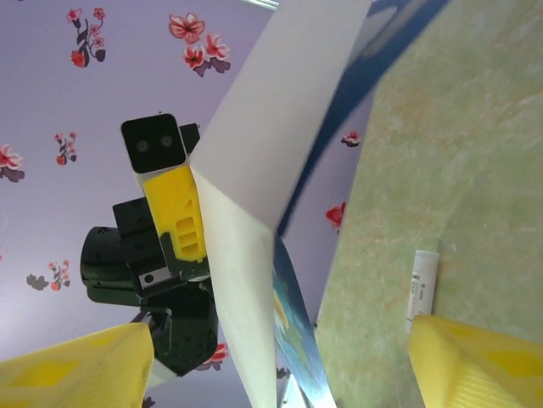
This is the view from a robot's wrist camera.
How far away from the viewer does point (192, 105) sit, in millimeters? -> The camera is 682 millimeters from point (192, 105).
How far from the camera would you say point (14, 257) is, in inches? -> Point (14, 257) sits about 26.4 inches away.
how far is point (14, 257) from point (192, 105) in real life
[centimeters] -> Approximately 48.0 centimeters.
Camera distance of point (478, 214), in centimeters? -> I'd say 34.3 centimeters.
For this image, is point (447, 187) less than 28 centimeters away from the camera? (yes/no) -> no
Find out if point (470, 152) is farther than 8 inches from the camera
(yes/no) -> yes
